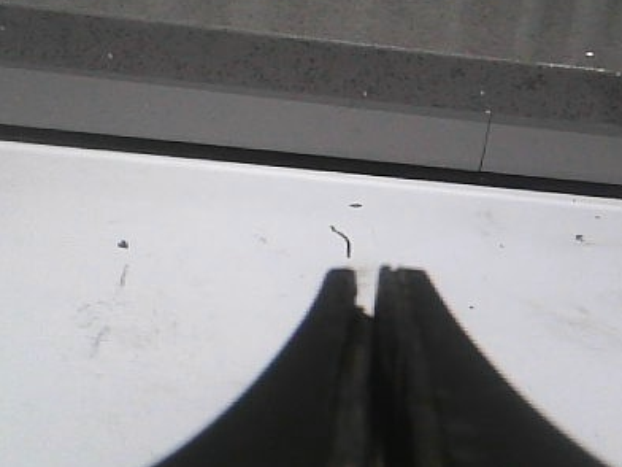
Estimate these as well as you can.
Is point (292,38) at a shallower depth than point (411,5)? Answer in JSON. -> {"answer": true}
Nearer to camera: point (603,150), or point (283,270)? Answer in JSON. -> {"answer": "point (283,270)"}
So how far away from us is point (110,223) in this picture? [cm] Answer in JSON. -> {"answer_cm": 47.2}
depth from camera for point (92,131)
[cm] Answer in JSON. -> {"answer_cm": 55.2}
From the camera, how far is point (465,42)? [cm] Answer in JSON. -> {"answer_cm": 52.4}
